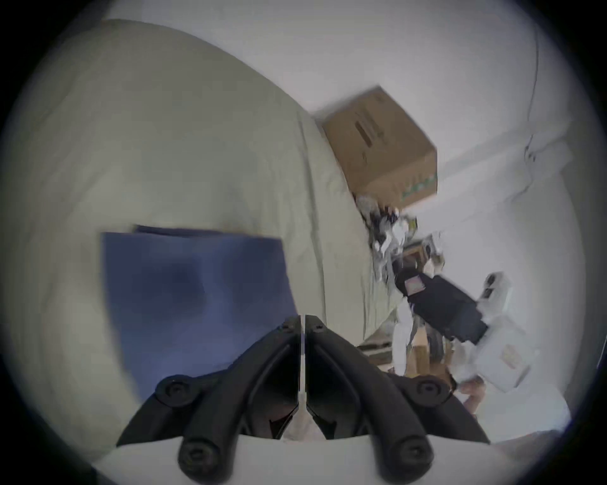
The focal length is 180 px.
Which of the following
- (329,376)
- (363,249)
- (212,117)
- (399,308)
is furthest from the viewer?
(399,308)

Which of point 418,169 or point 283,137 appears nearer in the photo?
point 283,137

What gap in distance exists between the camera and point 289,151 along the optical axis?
18.63 inches

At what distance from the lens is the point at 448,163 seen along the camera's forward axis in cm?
157.4

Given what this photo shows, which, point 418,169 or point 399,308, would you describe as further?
point 399,308

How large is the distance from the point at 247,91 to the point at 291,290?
61.1 cm

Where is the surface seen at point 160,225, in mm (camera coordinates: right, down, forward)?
(-157, -19, 157)

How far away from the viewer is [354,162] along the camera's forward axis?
2.843 ft

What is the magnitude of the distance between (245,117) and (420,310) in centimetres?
51.9

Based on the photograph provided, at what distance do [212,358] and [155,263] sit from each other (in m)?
0.112

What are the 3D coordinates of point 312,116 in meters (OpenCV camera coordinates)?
(0.057, -0.817, 0.975)

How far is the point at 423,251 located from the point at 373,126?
6.782ft

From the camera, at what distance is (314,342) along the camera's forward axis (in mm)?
80

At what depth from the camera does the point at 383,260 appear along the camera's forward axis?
0.743 m

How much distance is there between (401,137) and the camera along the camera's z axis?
0.710 meters

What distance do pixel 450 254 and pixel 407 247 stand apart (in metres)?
0.966

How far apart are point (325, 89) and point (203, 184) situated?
3.402ft

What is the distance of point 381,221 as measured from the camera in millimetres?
855

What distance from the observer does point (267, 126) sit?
43.3 centimetres

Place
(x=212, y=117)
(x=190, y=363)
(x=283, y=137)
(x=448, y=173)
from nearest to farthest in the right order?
(x=190, y=363)
(x=212, y=117)
(x=283, y=137)
(x=448, y=173)

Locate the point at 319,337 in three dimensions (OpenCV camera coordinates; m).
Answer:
(0.008, 0.047, 0.081)

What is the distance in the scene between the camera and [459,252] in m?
2.385
